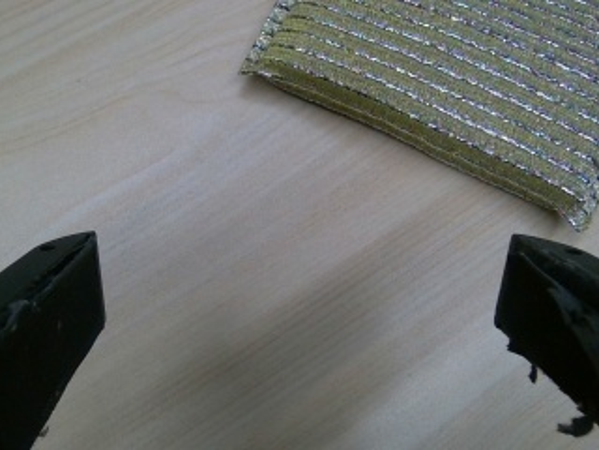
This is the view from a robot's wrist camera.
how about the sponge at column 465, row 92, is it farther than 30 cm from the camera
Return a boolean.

False

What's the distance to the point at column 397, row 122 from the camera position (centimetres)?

14.7 cm.

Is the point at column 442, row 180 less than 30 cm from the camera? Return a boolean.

True

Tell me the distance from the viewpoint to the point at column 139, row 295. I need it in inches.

5.1 in.

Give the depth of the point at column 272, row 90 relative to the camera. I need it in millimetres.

153 mm.

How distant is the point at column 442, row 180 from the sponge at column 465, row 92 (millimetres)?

32 mm.

